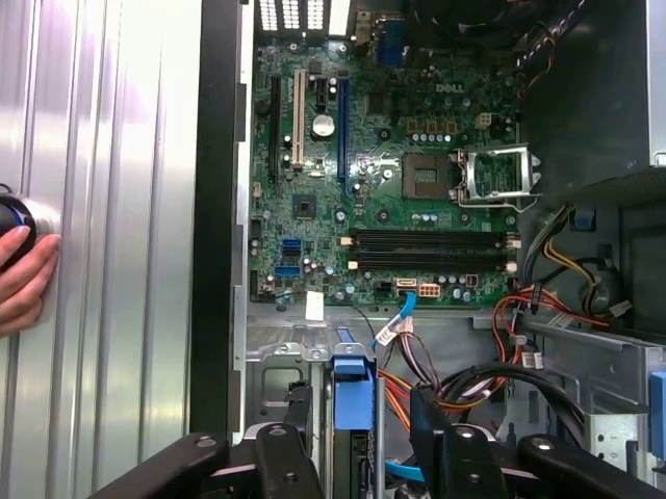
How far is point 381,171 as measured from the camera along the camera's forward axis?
377 mm

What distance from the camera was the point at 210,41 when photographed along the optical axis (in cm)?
21.7

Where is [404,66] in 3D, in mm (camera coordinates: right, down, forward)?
(67, -176, 382)

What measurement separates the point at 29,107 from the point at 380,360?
405 millimetres

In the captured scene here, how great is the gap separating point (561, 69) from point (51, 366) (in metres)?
0.513

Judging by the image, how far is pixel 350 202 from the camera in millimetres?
375

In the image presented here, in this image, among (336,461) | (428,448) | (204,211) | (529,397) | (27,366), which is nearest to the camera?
(428,448)

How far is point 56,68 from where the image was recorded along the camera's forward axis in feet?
1.273

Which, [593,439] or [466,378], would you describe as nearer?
[593,439]

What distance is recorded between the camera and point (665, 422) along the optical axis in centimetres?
22.2

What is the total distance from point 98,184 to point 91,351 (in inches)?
6.14

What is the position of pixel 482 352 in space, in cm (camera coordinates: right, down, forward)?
(14.0, 9.2, 38.4)

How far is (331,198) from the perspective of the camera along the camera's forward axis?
0.374 m

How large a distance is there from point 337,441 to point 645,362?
181 millimetres

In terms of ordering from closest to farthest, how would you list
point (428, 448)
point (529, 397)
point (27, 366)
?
point (428, 448) → point (529, 397) → point (27, 366)

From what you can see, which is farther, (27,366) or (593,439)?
(27,366)

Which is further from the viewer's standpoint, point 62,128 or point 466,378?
point 62,128

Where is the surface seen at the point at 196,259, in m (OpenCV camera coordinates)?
(-0.070, 0.002, 0.211)

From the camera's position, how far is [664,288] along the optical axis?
0.341 m

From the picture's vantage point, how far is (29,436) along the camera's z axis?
0.369m

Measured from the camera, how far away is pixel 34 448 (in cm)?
36.9

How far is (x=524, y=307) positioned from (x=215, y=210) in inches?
11.21

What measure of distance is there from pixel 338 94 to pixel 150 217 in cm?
21.0
